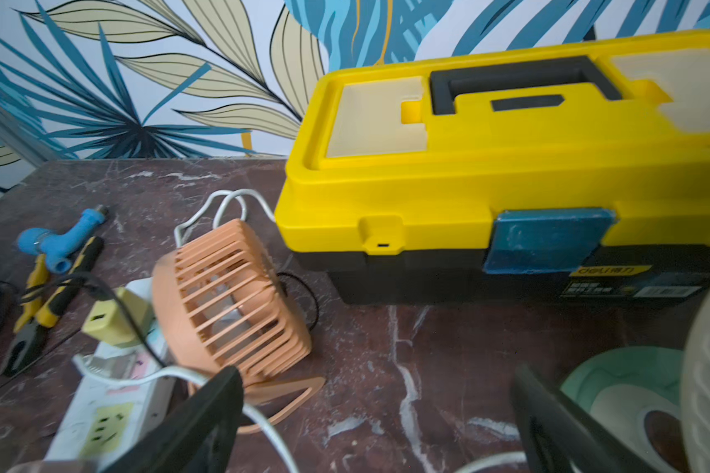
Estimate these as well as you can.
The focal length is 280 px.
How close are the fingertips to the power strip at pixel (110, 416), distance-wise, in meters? 0.307
